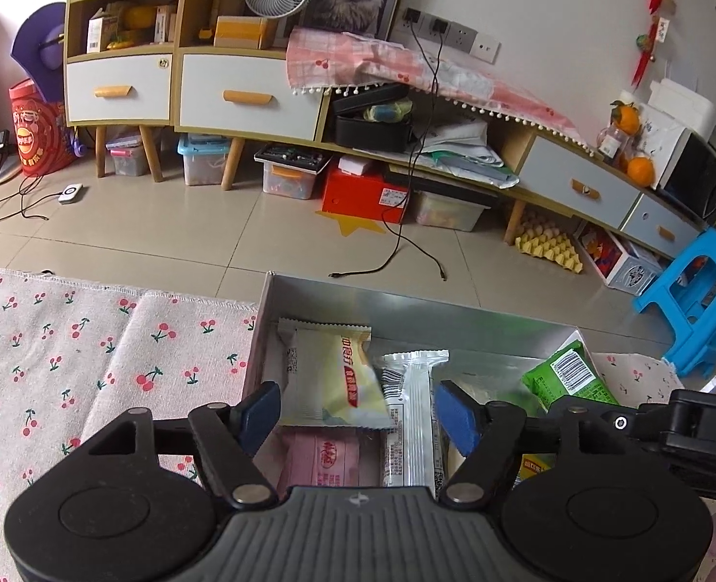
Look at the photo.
Operator: What's the length of the vector from the cherry-print cloth at 93,352 to the cream-and-yellow packet at 331,377?
Robot: 0.158 m.
Operator: I'd like the distance from the camera to the surface at 426,160.
Robot: 0.847 m.
Operator: Is the cream-and-yellow packet at 331,377 nearer the camera than the surface at 387,92 is?
Robot: Yes.
Operator: Length of the straight line joining the surface at 224,417 and the surface at 387,92?
Robot: 0.808 m.
Operator: I'd like the distance from the camera to the cherry-print cloth at 93,352.
Robot: 0.187 m.
Operator: I'd like the distance from the camera to the pink packet at 326,459.
Robot: 0.156 m.
Operator: For the surface at 363,356 and the surface at 224,417, which is farther from the camera?
Robot: The surface at 363,356.
